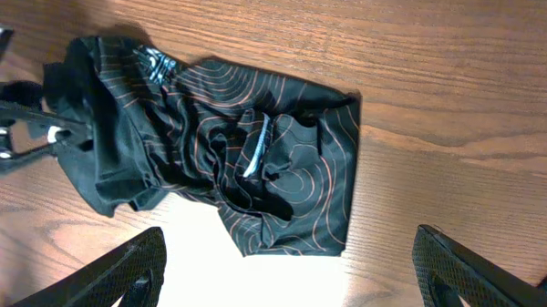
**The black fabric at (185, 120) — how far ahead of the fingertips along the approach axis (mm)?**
238

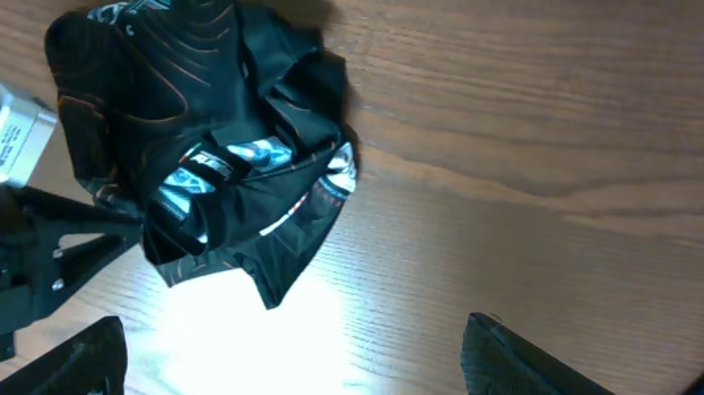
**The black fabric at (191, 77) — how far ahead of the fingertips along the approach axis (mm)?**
216

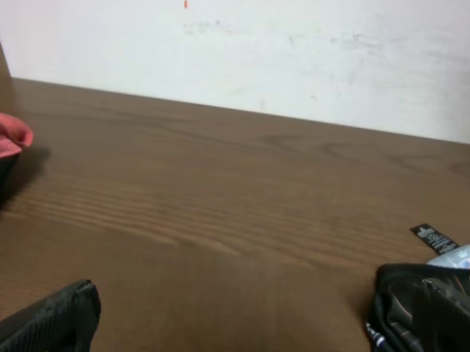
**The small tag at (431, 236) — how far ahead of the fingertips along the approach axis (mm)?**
241

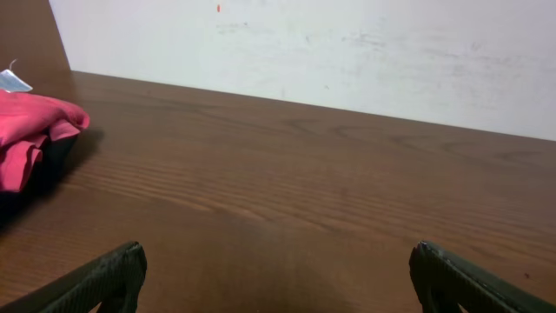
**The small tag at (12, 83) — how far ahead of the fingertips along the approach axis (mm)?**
279

